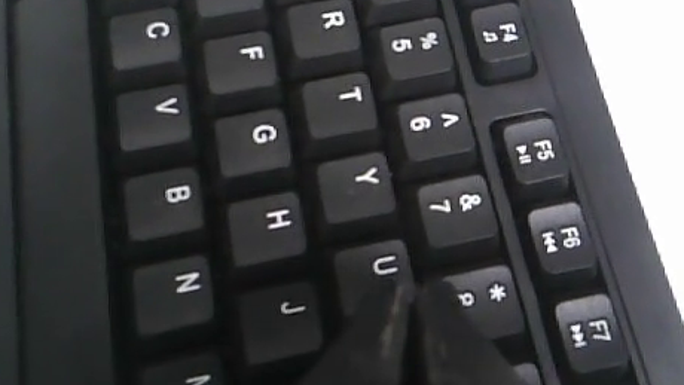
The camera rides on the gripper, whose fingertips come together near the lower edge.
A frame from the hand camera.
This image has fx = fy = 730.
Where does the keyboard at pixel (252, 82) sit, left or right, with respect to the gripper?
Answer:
left
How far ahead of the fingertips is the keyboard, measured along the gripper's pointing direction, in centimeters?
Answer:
about 5.2 centimetres
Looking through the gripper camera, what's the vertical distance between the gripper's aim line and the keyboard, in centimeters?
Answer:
up: 3.6 centimetres
